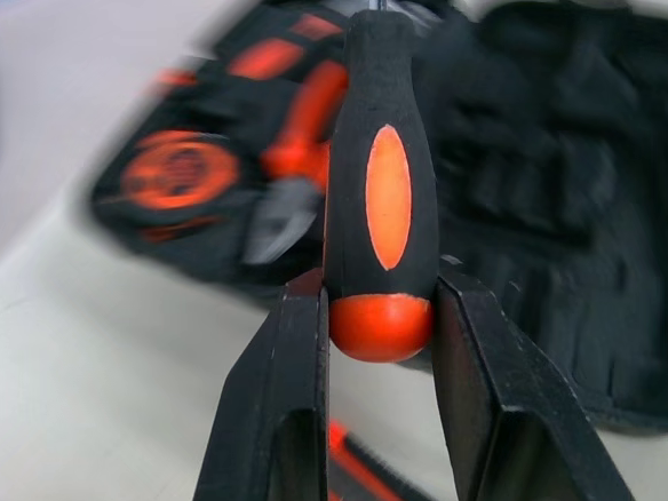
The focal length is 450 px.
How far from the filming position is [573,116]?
0.756 feet

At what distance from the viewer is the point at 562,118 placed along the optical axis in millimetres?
231

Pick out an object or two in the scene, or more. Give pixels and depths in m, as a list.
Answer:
- black-and-orange screwdriver (378, 177): 0.090 m

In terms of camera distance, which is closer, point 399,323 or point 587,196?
point 399,323

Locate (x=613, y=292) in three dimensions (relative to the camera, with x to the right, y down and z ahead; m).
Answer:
(0.116, 0.017, 0.185)

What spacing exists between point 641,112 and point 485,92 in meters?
0.08

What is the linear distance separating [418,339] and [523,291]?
11.7 cm

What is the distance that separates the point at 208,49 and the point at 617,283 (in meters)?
0.25

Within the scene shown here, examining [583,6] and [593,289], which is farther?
[583,6]

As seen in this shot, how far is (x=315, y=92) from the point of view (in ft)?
0.80

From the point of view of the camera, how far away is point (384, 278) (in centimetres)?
8.5

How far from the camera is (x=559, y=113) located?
232 mm

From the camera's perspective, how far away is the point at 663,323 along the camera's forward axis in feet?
0.55

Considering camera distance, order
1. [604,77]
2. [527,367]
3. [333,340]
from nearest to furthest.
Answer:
1. [527,367]
2. [333,340]
3. [604,77]

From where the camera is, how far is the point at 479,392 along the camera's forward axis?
6.3 centimetres

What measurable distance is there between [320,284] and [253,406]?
1.30 inches

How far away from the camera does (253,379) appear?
0.07 meters

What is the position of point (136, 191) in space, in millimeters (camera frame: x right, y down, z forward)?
(-97, -29, 223)
